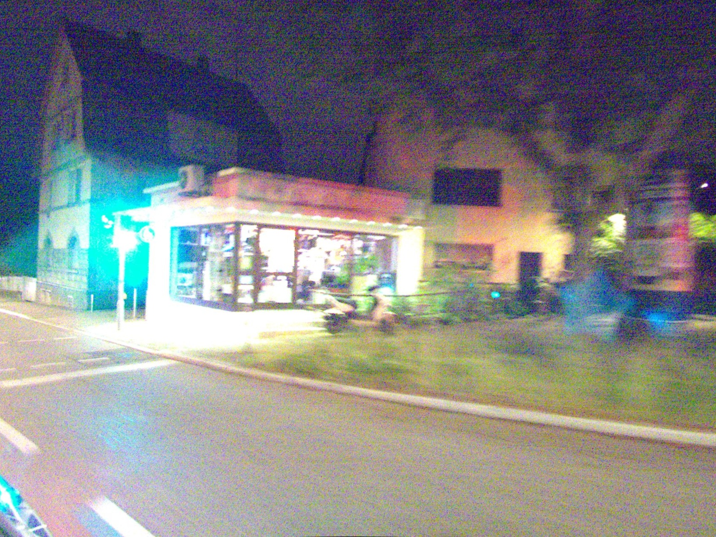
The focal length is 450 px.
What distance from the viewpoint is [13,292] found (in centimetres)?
2957

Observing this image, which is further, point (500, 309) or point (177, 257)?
point (177, 257)

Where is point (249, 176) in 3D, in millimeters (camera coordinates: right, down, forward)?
(-2719, -2226, 11164)

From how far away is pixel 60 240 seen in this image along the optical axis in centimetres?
2212

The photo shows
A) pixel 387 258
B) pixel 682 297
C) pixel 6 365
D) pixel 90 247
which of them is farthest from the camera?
pixel 90 247

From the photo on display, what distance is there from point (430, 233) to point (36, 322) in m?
14.1

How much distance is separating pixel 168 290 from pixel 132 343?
373 centimetres

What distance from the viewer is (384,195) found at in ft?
43.7

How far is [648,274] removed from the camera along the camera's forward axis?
9.55 meters

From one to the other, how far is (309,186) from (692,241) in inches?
350

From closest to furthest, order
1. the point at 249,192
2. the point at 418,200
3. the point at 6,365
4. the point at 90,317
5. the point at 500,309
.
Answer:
the point at 6,365
the point at 249,192
the point at 500,309
the point at 418,200
the point at 90,317

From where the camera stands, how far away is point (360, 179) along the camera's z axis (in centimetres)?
3468

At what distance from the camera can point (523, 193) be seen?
1536 cm

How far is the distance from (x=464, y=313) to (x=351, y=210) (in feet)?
13.8

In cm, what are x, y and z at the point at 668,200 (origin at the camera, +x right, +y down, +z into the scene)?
(650, -139, 940)

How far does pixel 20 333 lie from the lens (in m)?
12.5

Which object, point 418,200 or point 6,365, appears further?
point 418,200

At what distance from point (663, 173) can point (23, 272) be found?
35.0m

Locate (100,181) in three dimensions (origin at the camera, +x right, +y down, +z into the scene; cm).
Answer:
(-1118, -366, 1935)

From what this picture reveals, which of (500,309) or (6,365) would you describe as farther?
(500,309)

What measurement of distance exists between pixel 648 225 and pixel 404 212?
635cm

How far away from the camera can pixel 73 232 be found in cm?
2061

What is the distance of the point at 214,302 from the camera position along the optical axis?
39.0ft
